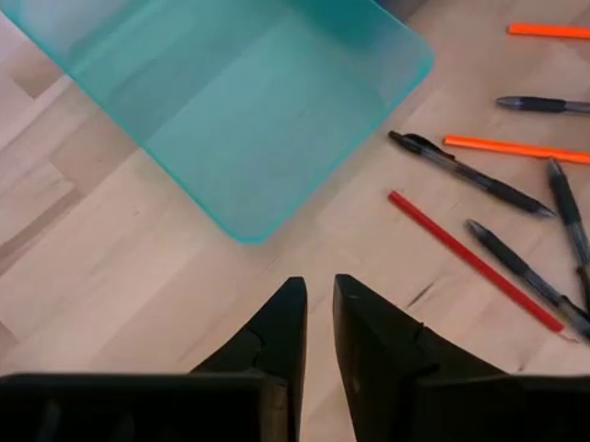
Q1. Depth of the surface at (164, 89) from the viewer? Tell me briefly.
A1. From where the picture was taken, the surface at (164, 89) is about 32.5 cm away.

Q2. I'm checking: the surface at (189, 120) further than 20 cm from the camera? True or false?
A2. True

Q3. Could you estimate how far the surface at (530, 171) is from the camera? Tell me briefly.
A3. Measured from the camera, the surface at (530, 171) is 33.1 cm away.

Q4. Does the surface at (89, 367) appear deeper in the image than the surface at (579, 188)? True or false?
A4. False

